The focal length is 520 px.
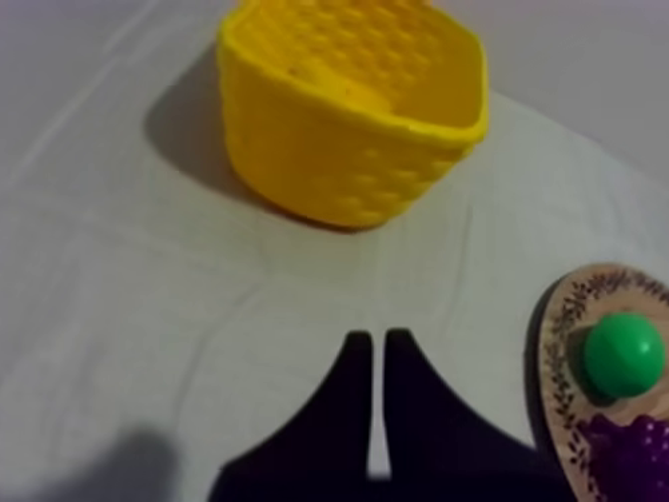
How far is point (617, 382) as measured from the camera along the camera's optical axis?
34.3 cm

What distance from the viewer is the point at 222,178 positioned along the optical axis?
0.389 metres

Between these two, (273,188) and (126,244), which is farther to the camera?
(273,188)

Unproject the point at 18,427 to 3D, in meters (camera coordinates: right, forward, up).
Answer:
(-0.164, 0.217, -0.089)

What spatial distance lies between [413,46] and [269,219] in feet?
0.767

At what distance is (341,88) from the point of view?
19.60 inches

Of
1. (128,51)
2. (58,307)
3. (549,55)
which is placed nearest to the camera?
(58,307)

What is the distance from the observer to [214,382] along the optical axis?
276mm

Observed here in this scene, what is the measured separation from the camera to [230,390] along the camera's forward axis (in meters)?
0.276

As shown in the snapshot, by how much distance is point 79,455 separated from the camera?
22.1 cm

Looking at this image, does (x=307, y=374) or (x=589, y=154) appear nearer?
(x=307, y=374)

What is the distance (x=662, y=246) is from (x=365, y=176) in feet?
1.489

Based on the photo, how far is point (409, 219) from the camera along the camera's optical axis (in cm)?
42.8

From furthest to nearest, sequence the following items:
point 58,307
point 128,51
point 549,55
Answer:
point 549,55 → point 128,51 → point 58,307

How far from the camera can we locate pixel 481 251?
42.8cm

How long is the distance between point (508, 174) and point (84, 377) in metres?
0.451

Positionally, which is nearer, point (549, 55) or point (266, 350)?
point (266, 350)

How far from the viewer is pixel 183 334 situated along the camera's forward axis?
0.950 ft

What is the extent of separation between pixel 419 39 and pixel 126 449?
1.387ft

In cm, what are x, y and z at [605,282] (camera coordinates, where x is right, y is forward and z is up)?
(25.9, 44.6, -3.0)

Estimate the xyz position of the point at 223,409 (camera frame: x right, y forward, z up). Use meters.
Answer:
(-0.061, 0.267, -0.085)

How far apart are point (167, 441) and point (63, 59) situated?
1.254 feet

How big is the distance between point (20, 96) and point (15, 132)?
53mm
